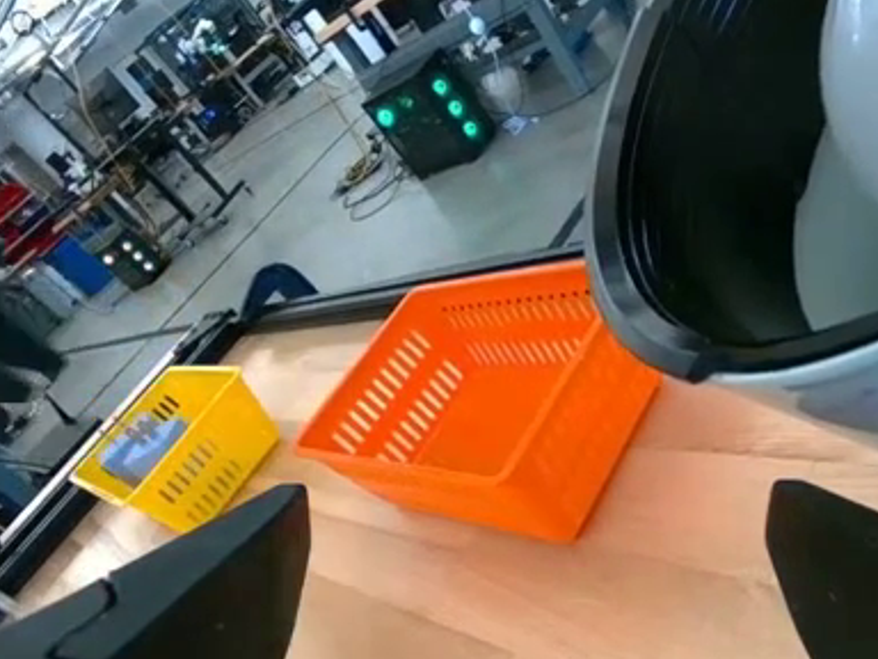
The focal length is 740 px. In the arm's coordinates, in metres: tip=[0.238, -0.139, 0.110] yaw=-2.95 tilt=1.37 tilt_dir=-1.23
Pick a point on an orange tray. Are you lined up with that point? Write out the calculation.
Orange tray: at (476, 417)
Where the gripper would land if lowered vertically: below the picture
Gap right in the picture ≈ -0.097 m
Gap up in the picture ≈ 0.223 m
Picture right, in the arm's axes = (cos(yaw), sin(yaw)) = (cos(-2.95), sin(-2.95)) = (-0.982, -0.190)
Picture up, in the arm's axes = (-sin(yaw), cos(yaw)) = (0.190, -0.982)
Move = gap right · picture right + gap up · picture up = -0.097 · (-0.982, -0.190) + 0.223 · (0.190, -0.982) = (0.138, -0.201) m
Goal = tip + move = (0.238, -0.139) + (0.138, -0.201) = (0.376, -0.340) m
Length of the move = √(0.138² + (-0.201)²) = 0.244 m
Lined up (within 0.02 m)? 0.244 ≥ 0.02, so no
